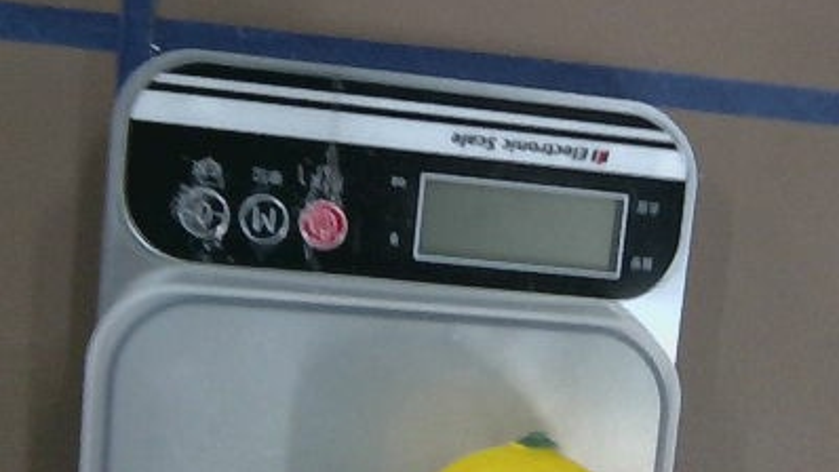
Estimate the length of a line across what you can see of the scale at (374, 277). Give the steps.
Physical size ≈ 14.3 cm
Opposite edges: (86, 362), (677, 411)
Size in the image = √((677 − 86)² + (411 − 362)²) = 593 px
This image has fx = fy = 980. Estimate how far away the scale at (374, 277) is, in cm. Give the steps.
Distance from the camera = focal length × physical size / size in the image = 980 × 14.3 / 593 = 23.6 cm
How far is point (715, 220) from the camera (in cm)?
27.9
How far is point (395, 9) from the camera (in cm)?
26.4
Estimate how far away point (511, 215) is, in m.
0.251
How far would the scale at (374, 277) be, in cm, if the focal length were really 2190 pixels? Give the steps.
Distance from the camera = focal length × physical size / size in the image = 2190 × 14.3 / 593 = 52.8 cm
